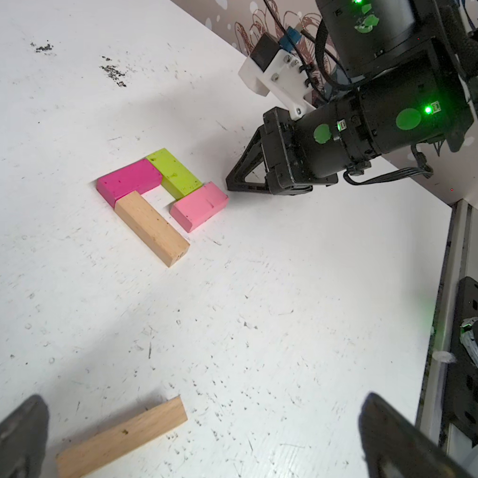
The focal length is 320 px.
Would you say the lime-green block located at [180, 181] is less than 40 centimeters from the gripper's fingertips? (yes/no)
Answer:
Yes.
Distance, please: fingertips to the magenta block located at [139, 176]. Use cm. Tell me briefly.
Answer:
I'd put it at 25.5 centimeters.
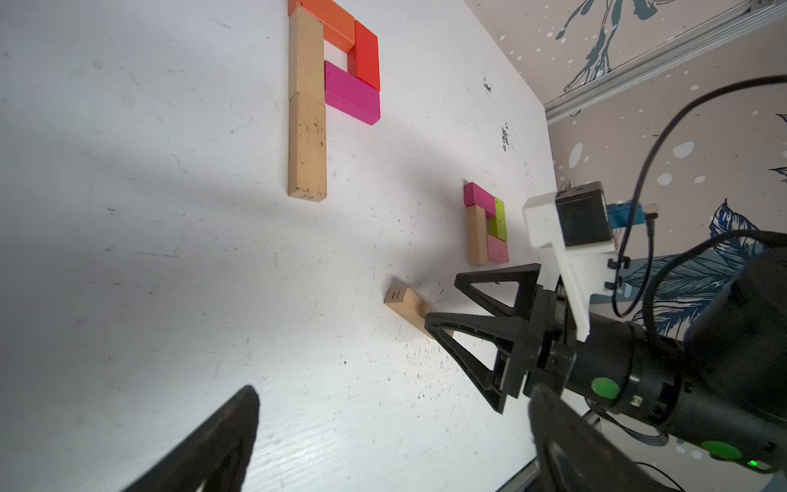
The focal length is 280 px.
Would you say the magenta block located at [498, 247] is less than 80 centimeters from the gripper's fingertips? (yes/no)
Answer:
Yes.
Distance, please: fingertips to the pink block located at [351, 94]. Use cm. Tell me briefly.
Answer:
I'd put it at 23.3 centimeters.
